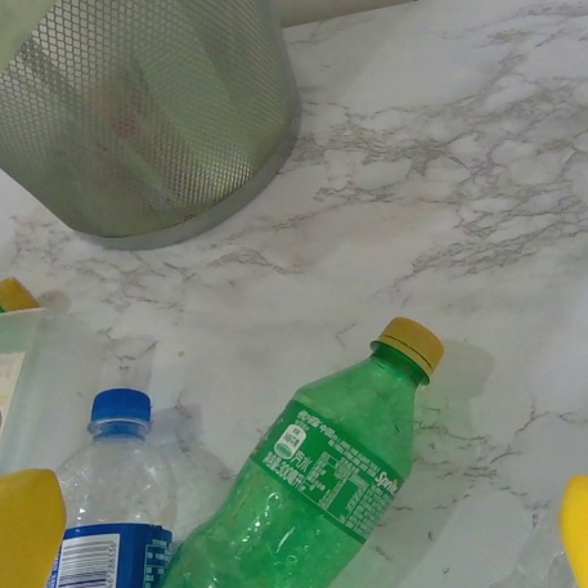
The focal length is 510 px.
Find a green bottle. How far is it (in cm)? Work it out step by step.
Location: (322, 479)
Edges: (260, 443), (372, 527)
Size in the image = sqrt((372 - 260)**2 + (527 - 443)**2) = 140 px
Physical size ~ 5.6 cm
Depth = focal length * physical size / size in the image = 510 * 5.6 / 140 = 20.4 cm
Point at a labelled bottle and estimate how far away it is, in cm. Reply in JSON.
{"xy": [119, 489], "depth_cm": 22.6}
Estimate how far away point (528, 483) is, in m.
0.228
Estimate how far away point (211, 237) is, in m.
0.350
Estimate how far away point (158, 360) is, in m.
0.313
